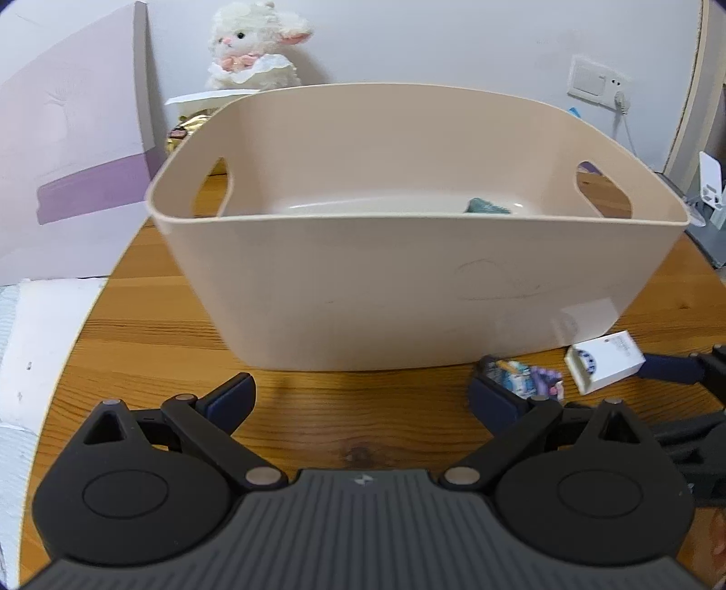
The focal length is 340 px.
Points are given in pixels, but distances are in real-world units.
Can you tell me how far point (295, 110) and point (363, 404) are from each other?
0.229 metres

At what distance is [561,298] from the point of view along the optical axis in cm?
14.3

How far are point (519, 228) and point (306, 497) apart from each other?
100 millimetres

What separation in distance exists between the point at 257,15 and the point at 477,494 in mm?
541

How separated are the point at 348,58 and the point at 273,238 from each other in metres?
0.528

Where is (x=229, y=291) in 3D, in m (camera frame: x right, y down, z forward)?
(-0.054, -0.002, 0.129)

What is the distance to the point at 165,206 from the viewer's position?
0.132 m

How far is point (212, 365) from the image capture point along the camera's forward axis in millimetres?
200

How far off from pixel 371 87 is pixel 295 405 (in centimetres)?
24.5

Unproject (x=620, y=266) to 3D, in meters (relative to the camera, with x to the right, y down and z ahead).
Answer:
(0.124, -0.014, 0.129)

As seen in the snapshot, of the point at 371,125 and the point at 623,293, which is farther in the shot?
the point at 371,125

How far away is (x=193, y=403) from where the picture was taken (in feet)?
0.319

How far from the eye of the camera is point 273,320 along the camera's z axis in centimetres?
14.4

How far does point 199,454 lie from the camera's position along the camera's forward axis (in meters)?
0.069

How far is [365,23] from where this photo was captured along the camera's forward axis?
42.3cm

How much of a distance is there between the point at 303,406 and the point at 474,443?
9.8 cm

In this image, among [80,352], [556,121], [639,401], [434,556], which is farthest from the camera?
[556,121]

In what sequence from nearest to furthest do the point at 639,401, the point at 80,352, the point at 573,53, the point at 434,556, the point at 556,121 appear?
the point at 434,556, the point at 639,401, the point at 80,352, the point at 556,121, the point at 573,53

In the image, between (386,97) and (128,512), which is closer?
(128,512)

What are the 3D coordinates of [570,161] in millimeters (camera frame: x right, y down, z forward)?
(185, -121, 246)

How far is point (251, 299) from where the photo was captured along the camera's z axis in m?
0.132

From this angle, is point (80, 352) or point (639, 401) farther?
point (80, 352)

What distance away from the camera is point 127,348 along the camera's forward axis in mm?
205
